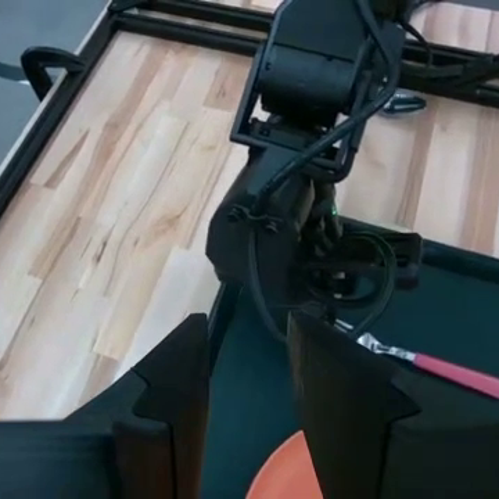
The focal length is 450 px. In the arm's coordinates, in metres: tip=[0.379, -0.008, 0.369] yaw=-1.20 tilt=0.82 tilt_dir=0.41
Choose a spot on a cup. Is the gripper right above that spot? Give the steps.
Cup: at (282, 465)
Where the gripper would land: (233, 447)
Gap right in the picture ≈ 0.043 m
Gap up in the picture ≈ -0.018 m
Picture right, in the arm's axes = (cos(yaw), sin(yaw)) = (cos(-1.20), sin(-1.20)) = (0.362, -0.932)
Picture up, in the arm's axes = (-sin(yaw), cos(yaw)) = (0.932, 0.362)
Move = gap right * picture right + gap up * picture up = 0.043 * (0.362, -0.932) + (-0.018) * (0.932, 0.362) = (-0.001, -0.047) m
New position = tip + move = (0.379, -0.008) + (-0.001, -0.047) = (0.378, -0.055) m
Length of the move = sqrt((-0.001)^2 + (-0.047)^2) = 0.047 m
Lined up (within 0.02 m)? 0.047 >= 0.02, so no
